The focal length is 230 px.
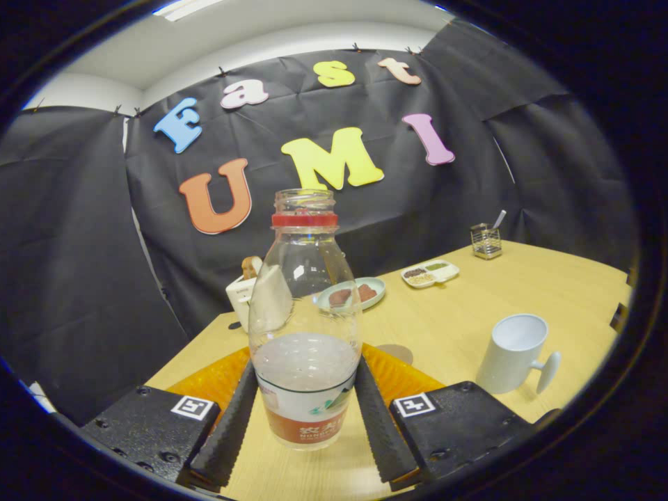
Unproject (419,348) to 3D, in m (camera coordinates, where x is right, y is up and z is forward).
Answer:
(0.155, -0.189, 0.342)

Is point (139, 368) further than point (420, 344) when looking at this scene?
Yes

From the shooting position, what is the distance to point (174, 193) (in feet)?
2.593

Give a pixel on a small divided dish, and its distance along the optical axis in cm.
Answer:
(429, 273), 66.9 cm

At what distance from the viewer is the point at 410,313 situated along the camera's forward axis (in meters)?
0.487

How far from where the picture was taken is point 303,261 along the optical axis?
0.101m

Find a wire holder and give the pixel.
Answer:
(486, 241)

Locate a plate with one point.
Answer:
(380,290)

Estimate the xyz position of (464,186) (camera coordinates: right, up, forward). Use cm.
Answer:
(59.3, 32.9, 86.5)

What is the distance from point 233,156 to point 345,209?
0.529 m

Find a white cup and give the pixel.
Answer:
(512, 362)

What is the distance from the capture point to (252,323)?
103 mm

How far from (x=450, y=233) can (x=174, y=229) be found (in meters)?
1.175

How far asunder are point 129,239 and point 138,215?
0.516ft

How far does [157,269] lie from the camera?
0.817 meters

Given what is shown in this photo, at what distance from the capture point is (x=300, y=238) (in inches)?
4.06

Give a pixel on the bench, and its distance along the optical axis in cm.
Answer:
(463, 306), 43.3 cm

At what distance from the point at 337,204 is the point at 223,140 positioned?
0.604 m

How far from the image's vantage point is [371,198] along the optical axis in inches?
33.36

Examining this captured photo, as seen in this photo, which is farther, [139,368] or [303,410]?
[139,368]

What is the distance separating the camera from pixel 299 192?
103 millimetres

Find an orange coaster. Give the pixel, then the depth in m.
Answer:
[408, 376], 0.097 m

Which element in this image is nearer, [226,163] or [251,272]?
[251,272]
